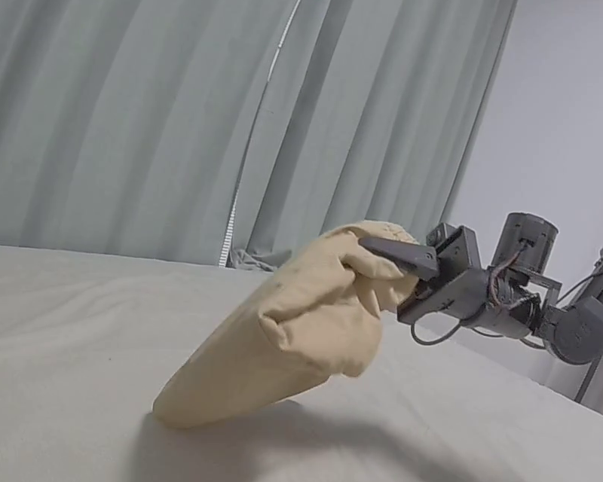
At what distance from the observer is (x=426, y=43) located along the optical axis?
1.804m

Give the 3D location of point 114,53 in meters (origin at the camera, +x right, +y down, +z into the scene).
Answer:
(-0.498, -0.526, 1.023)

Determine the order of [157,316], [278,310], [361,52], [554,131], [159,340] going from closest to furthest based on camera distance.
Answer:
[278,310] < [159,340] < [157,316] < [361,52] < [554,131]

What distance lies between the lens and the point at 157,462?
0.287 m

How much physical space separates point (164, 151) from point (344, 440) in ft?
3.434

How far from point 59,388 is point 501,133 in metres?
2.389

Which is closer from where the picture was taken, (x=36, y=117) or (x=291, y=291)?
(x=291, y=291)

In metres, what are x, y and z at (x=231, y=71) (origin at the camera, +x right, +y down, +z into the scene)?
(-0.225, -0.545, 1.264)

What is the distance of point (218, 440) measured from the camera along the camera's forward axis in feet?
1.131

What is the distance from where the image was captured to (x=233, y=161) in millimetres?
1366

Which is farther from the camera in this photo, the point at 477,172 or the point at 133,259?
the point at 477,172

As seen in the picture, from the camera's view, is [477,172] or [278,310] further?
[477,172]

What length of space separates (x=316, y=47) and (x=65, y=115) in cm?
87.9

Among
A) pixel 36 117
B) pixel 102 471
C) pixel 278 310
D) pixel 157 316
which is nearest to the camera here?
pixel 278 310

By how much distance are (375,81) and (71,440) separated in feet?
5.653

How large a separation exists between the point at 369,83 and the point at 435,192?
0.768m

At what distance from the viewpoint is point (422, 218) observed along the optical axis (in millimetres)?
2109

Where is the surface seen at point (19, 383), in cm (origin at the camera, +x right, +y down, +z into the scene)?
(-29.4, 12.4, 34.0)

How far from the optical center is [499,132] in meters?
2.148

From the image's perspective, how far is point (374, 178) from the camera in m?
1.832

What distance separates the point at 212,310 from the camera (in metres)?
0.808

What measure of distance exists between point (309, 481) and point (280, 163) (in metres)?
1.310

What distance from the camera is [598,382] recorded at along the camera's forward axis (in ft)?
6.305
